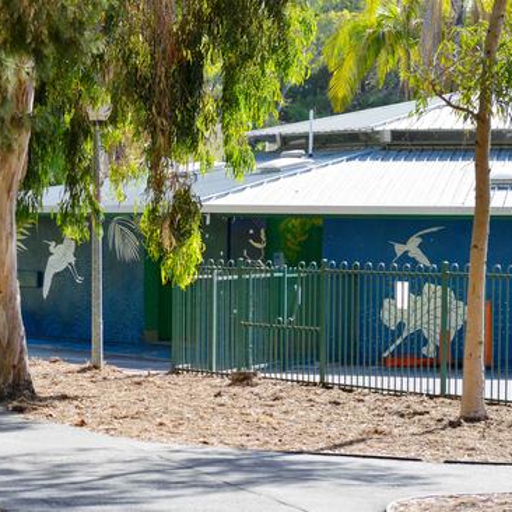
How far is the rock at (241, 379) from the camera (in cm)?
1759.4
